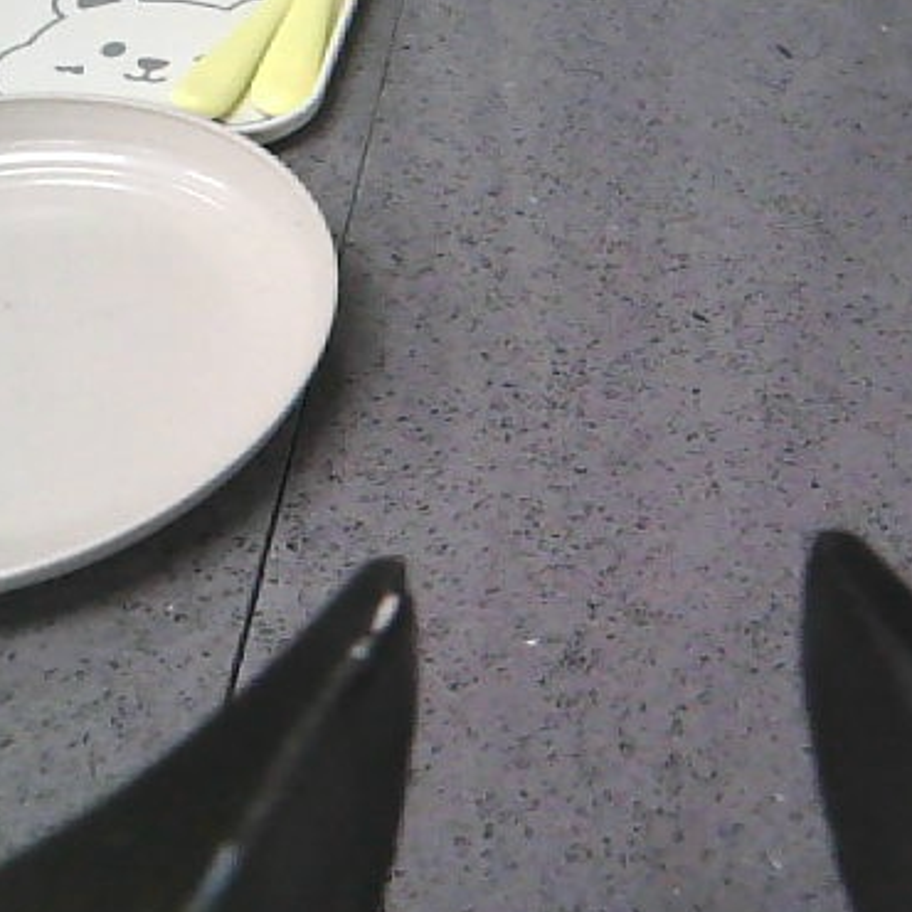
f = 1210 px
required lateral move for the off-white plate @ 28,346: Left
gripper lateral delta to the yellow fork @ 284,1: Left: 13.7cm
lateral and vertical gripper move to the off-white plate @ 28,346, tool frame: Left: 17.9cm, down: 7.2cm
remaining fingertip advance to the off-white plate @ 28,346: 24.5cm
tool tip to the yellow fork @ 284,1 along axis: 41.9cm
